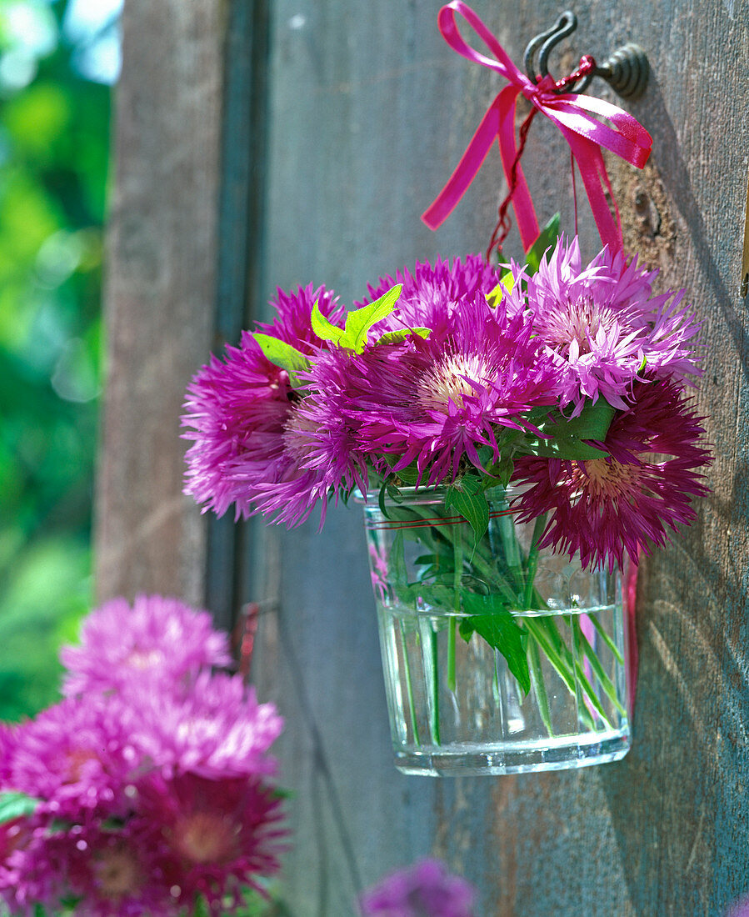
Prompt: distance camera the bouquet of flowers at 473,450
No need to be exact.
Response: The camera is separated from the bouquet of flowers at 473,450 by 378 millimeters.

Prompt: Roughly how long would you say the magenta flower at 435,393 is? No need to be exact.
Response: Tip to tip, the magenta flower at 435,393 measures about 70 millimeters.

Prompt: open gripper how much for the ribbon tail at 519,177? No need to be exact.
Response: To grasp the ribbon tail at 519,177, the gripper must open about 6 millimeters.

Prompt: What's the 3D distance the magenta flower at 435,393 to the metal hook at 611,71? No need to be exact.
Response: Straight-line distance, the magenta flower at 435,393 to the metal hook at 611,71: 168 millimeters.

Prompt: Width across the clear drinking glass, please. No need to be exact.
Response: The true width of the clear drinking glass is 81 millimeters.

